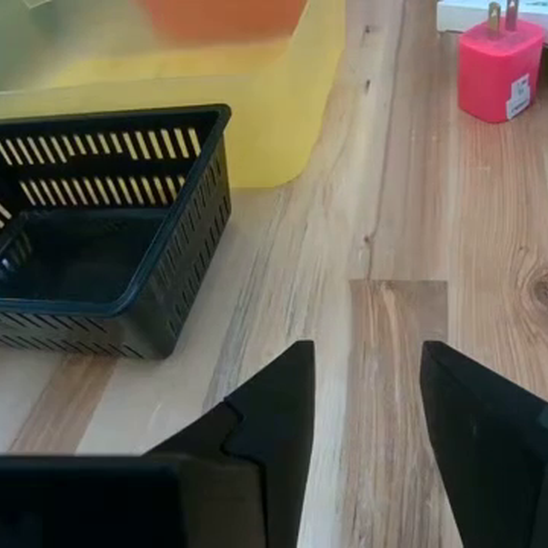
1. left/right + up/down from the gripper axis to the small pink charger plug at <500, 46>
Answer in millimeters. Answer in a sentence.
In gripper coordinates, pointing the fingers straight at the small pink charger plug at <500, 46> calls for a shift of 73 millimeters to the right and 80 millimeters up.
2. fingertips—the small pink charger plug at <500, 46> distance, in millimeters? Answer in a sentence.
From the fingertips, the distance to the small pink charger plug at <500, 46> comes to 195 millimeters.
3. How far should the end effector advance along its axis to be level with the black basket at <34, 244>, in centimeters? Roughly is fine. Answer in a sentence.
The approach-axis offset between the TCP and the black basket at <34, 244> is 15 centimeters.
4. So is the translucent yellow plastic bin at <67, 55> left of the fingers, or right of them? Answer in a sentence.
Relative to the gripper, the translucent yellow plastic bin at <67, 55> is on the left.
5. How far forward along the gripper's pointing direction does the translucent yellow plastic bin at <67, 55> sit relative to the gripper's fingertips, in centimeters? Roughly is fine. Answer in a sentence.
Looking down the gripper's axis, the fingertips are behind the translucent yellow plastic bin at <67, 55> by 34 centimeters.
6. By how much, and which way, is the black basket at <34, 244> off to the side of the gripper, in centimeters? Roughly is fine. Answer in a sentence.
The sideways correction needed to align the end effector with the black basket at <34, 244> is 16 centimeters to the left.
